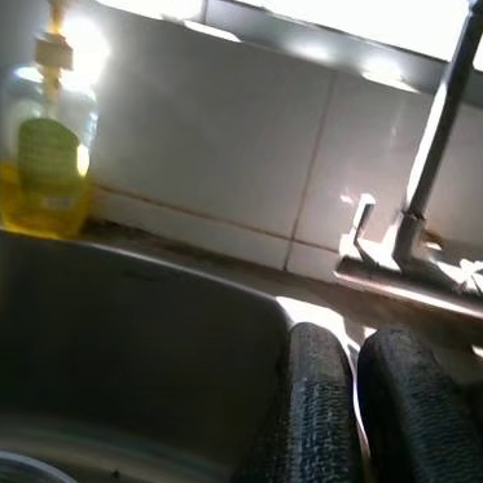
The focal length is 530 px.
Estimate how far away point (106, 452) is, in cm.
46.7
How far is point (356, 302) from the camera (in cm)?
48.8
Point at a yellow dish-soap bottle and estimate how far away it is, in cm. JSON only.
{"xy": [49, 104], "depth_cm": 41.2}
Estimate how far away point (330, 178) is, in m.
0.48
